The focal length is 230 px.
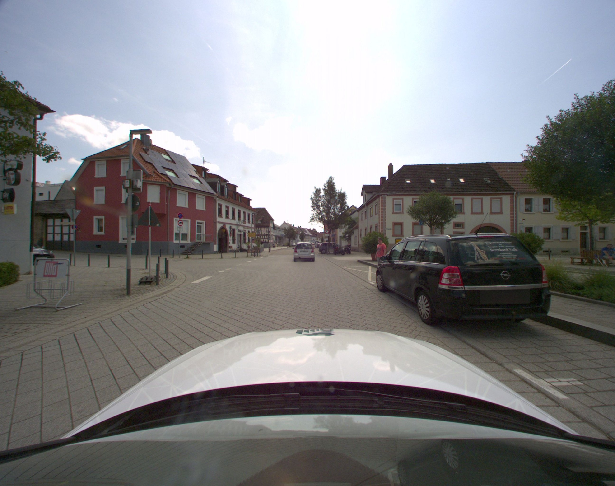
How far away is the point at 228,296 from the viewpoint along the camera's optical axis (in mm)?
6601

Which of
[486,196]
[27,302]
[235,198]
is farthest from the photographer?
[235,198]

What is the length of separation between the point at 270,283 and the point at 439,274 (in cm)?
597

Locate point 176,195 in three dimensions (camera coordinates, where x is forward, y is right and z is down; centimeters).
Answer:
(2590, -1528, -508)

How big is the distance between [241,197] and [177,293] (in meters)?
40.9

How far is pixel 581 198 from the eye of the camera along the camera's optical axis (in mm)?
5046

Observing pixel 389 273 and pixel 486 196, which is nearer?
pixel 389 273

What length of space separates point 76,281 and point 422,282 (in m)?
12.0

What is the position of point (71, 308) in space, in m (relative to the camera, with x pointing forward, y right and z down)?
(5.35, -5.59, 1.53)

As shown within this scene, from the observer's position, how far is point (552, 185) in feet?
17.2

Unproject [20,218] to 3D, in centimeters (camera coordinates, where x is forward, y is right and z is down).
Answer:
(1002, -1268, -98)

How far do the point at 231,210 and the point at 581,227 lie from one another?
44215 millimetres

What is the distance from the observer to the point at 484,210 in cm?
2596

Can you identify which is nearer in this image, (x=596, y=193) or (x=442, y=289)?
(x=442, y=289)

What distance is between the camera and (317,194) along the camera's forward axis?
3046 cm

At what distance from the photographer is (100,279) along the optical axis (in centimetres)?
926

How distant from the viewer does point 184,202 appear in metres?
27.0

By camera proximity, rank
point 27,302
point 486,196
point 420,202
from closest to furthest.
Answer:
point 27,302 < point 420,202 < point 486,196

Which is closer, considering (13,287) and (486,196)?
(13,287)

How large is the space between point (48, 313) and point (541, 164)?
37.9 ft

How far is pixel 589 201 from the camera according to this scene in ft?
17.1

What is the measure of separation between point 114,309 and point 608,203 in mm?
12044

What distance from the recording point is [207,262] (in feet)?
57.7
